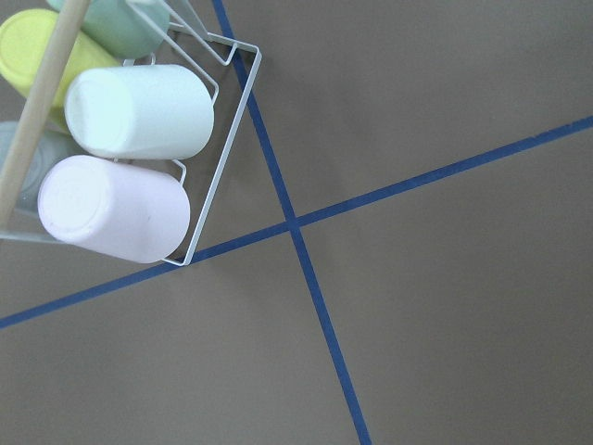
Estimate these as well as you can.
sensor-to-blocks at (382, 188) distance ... not in frame
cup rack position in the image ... (221, 163)
